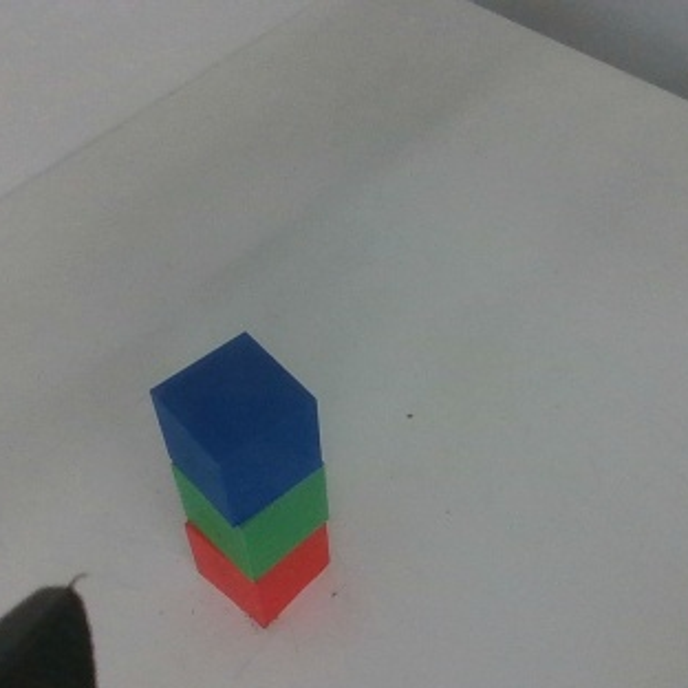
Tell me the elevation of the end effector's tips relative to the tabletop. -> 36.8 centimetres
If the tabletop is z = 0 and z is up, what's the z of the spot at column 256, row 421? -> 14.2 centimetres
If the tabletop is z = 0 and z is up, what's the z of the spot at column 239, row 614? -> 0.0 centimetres
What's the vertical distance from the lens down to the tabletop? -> 48.1 centimetres
